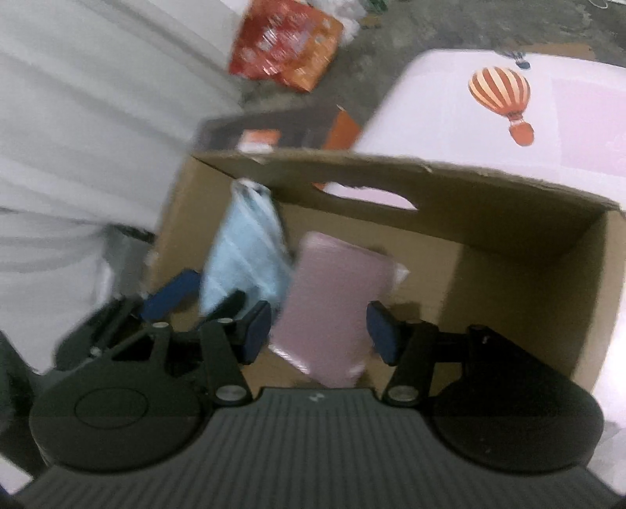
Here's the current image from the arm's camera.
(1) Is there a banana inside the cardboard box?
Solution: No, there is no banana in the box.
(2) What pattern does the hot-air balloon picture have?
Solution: The balloon has orange and pale cream stripes.
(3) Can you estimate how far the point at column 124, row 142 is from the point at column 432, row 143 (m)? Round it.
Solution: 1.23 metres
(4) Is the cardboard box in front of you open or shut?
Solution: Open
